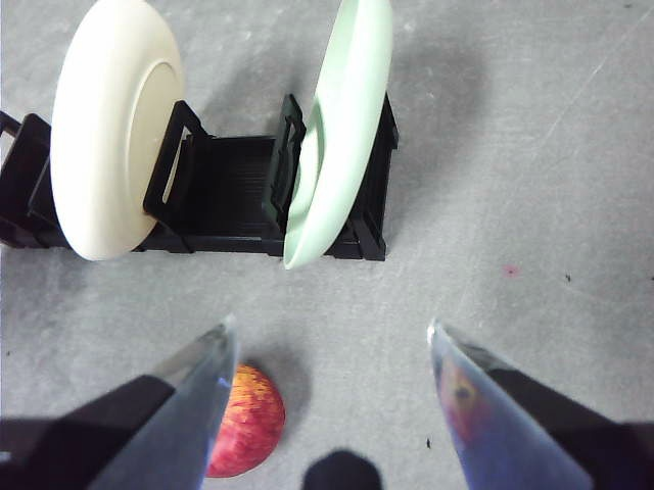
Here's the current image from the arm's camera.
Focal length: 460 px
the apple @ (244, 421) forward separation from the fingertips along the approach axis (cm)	11
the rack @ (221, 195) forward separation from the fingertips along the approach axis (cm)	30
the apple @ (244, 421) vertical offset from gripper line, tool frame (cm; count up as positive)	-13
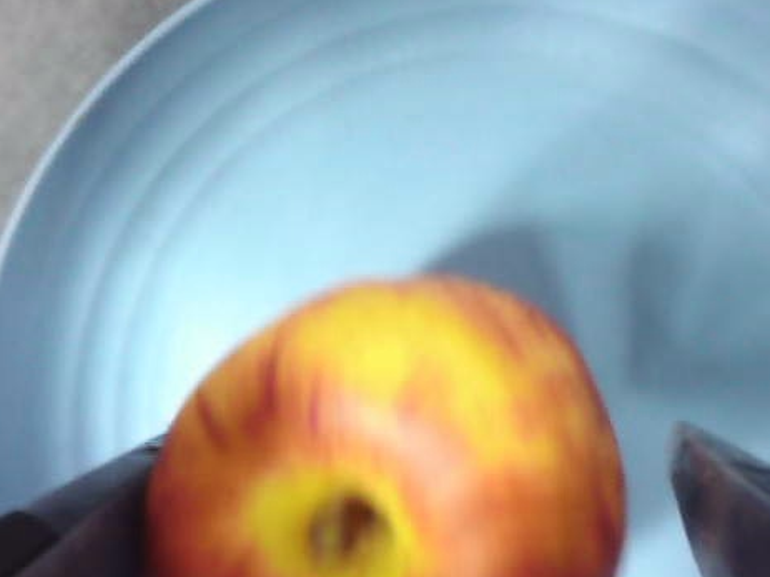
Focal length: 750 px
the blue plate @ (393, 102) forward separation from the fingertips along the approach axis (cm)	4
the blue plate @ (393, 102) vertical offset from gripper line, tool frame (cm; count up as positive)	+5
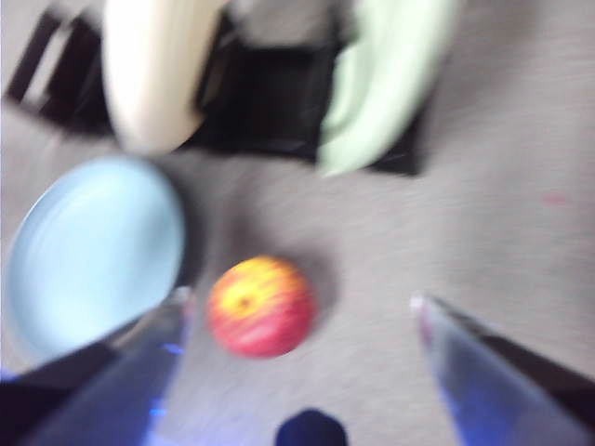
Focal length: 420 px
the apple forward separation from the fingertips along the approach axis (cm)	12
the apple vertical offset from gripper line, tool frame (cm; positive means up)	-8
